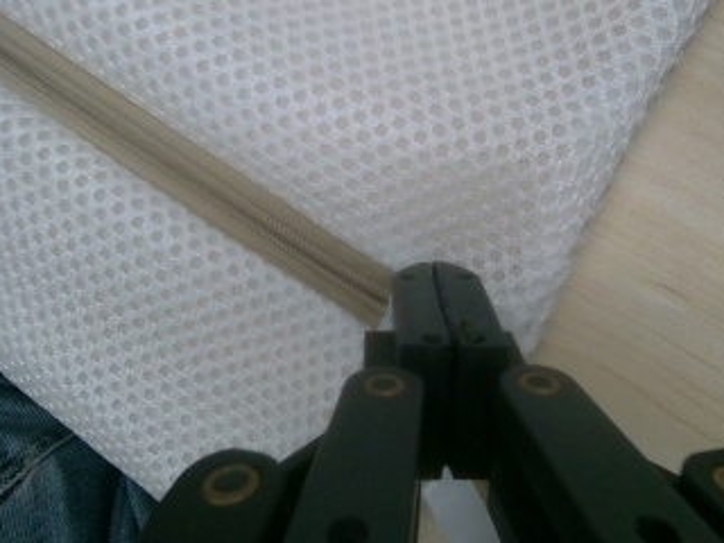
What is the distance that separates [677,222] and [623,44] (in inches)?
1.58

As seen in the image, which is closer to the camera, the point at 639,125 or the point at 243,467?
the point at 243,467

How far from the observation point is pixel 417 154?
0.106m

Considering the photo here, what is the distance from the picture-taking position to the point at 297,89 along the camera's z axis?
0.372 ft

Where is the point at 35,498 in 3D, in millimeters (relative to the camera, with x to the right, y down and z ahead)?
(-132, 92, 205)

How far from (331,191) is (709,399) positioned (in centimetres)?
9.0

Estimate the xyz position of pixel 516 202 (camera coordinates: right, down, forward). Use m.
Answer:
(0.033, -0.015, 0.102)

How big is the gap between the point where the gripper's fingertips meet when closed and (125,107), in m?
0.080

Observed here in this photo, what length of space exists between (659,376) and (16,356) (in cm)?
14.5

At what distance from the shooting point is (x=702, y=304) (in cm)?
10.0

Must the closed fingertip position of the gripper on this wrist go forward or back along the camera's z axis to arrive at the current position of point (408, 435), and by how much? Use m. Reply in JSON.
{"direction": "back", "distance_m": 0.056}

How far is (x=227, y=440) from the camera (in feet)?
0.332

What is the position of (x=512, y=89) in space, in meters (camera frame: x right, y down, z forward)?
(0.032, -0.039, 0.104)

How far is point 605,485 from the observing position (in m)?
0.047

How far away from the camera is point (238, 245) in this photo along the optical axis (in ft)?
0.331

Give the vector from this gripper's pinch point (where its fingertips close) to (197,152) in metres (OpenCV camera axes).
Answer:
(-0.052, -0.034, 0.004)

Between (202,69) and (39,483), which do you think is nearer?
(202,69)

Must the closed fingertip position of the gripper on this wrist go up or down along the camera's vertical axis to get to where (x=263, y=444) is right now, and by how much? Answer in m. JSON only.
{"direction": "down", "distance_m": 0.030}

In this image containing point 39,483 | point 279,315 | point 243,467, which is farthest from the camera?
point 39,483

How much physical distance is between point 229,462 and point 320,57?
0.094 meters

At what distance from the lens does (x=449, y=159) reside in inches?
4.12

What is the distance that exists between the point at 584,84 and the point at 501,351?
0.071m

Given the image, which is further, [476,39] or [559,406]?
[476,39]

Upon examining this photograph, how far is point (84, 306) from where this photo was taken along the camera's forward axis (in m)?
0.109

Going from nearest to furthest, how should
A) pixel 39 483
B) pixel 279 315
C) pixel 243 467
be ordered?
pixel 243 467 → pixel 279 315 → pixel 39 483

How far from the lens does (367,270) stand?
97mm
